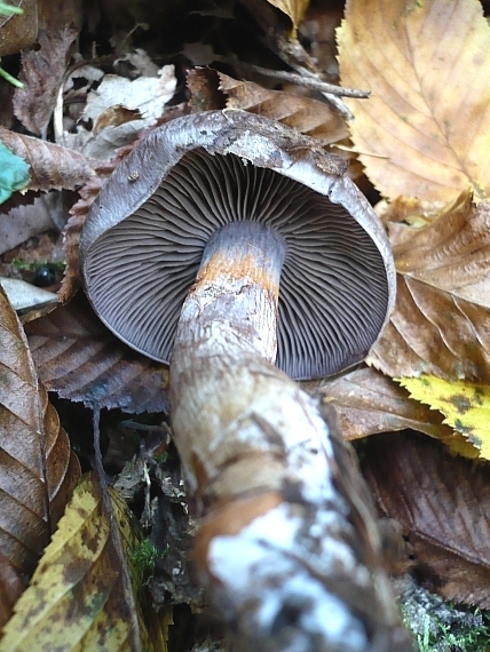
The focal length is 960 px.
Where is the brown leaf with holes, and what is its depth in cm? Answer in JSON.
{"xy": [382, 408], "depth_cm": 20.0}
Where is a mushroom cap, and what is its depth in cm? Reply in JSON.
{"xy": [234, 190], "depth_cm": 19.1}
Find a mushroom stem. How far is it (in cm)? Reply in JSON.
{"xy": [270, 469], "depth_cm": 14.3}
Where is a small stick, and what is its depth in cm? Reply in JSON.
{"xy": [309, 81], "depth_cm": 22.3}
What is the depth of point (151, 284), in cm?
21.3
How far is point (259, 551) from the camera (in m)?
0.136
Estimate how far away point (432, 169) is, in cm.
22.3
